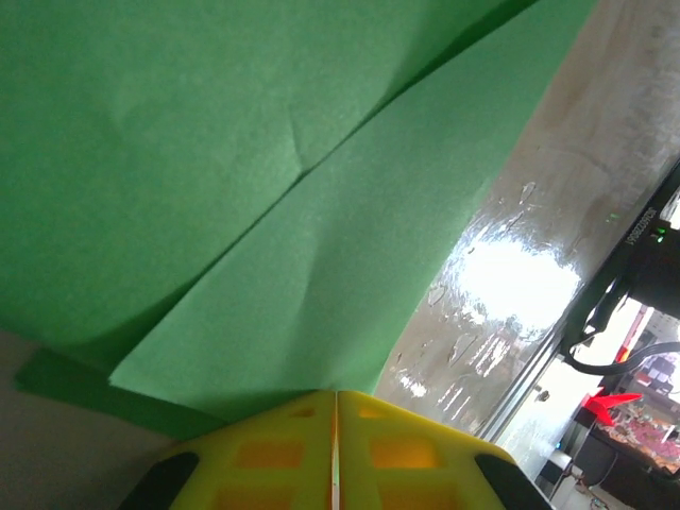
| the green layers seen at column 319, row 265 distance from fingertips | 0.041 m |
